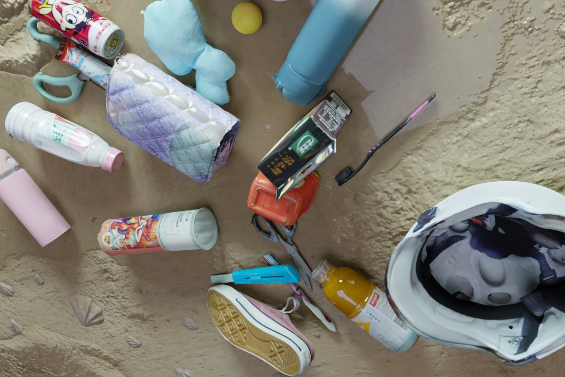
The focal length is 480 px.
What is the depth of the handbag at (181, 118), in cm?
71.5
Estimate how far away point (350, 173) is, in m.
0.652
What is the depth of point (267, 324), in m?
0.809
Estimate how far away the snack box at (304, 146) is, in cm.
63.6
